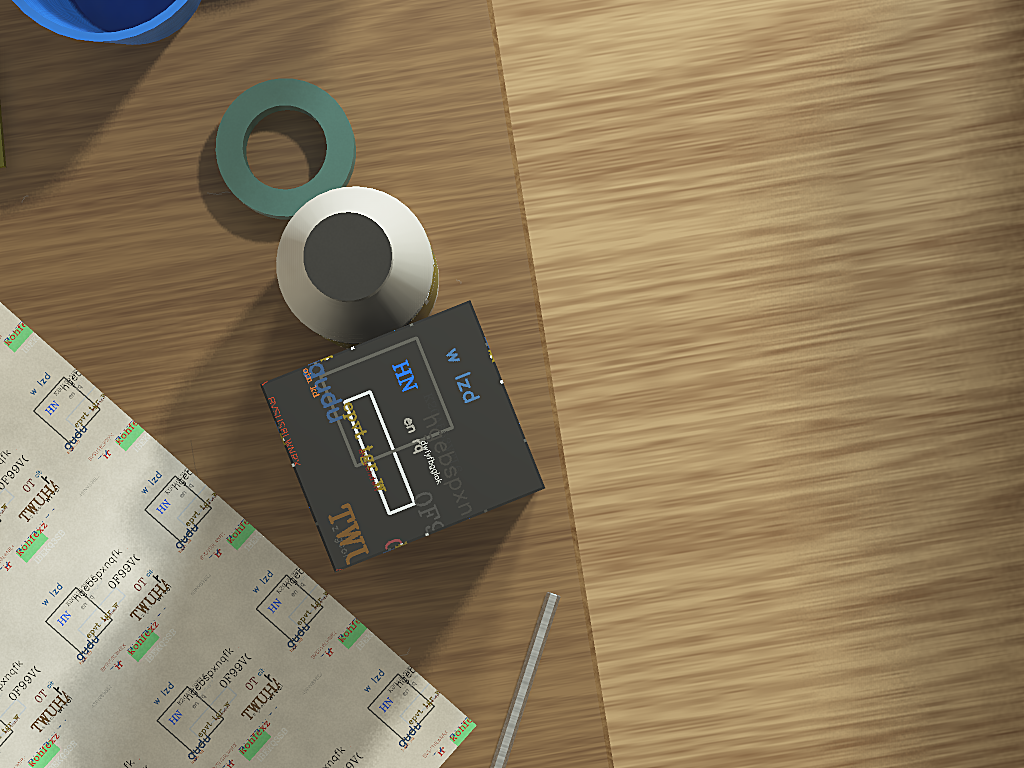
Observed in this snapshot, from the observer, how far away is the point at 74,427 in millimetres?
1369

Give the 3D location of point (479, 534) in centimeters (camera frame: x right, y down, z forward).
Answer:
(-1.2, 5.8, 136.8)

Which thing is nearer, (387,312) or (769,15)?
(387,312)

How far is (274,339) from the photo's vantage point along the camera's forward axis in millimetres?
1370

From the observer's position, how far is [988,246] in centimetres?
215.9

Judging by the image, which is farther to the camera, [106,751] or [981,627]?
[981,627]

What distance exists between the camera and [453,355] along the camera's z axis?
1.17 meters

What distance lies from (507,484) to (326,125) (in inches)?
9.19

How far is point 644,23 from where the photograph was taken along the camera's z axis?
216.1 centimetres

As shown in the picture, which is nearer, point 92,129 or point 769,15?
point 92,129

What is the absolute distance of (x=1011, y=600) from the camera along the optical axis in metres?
2.15

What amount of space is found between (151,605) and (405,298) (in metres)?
0.20

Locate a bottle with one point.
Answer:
(356, 266)

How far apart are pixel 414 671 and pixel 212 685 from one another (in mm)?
78

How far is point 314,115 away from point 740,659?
871 millimetres

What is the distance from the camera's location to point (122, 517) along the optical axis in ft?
4.49

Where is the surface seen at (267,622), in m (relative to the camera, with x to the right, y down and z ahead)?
(-0.094, 0.091, 1.368)

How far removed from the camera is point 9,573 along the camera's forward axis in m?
1.37
